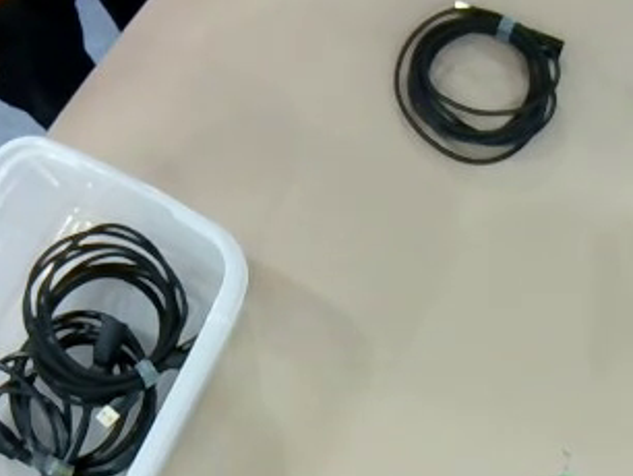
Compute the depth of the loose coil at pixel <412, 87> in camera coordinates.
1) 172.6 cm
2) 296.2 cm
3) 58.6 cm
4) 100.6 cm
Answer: 3) 58.6 cm
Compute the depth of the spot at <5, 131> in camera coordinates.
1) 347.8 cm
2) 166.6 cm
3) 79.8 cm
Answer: 2) 166.6 cm
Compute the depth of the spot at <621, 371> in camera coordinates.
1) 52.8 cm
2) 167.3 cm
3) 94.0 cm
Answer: 1) 52.8 cm
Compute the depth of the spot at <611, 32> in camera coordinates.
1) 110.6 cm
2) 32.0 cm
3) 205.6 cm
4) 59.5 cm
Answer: 4) 59.5 cm
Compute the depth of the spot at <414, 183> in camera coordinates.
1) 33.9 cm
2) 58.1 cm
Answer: 2) 58.1 cm
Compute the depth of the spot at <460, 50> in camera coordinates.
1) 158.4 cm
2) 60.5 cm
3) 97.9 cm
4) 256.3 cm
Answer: 2) 60.5 cm
